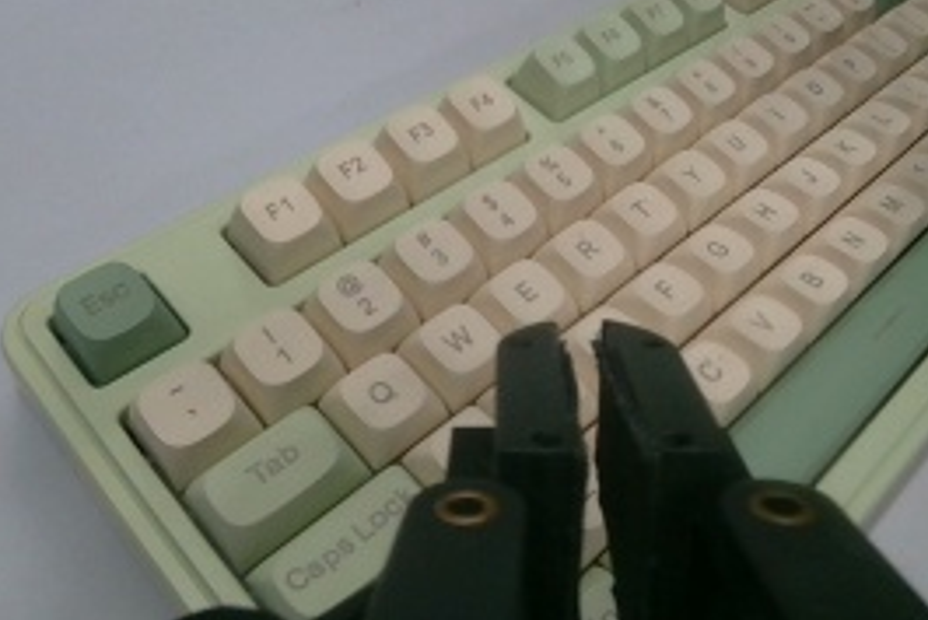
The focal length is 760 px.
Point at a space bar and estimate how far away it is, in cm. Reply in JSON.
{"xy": [824, 401], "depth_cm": 15.2}
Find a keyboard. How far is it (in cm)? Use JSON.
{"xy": [733, 173], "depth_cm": 19.0}
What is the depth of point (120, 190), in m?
0.210
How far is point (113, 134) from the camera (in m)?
0.224
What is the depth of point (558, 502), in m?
0.075
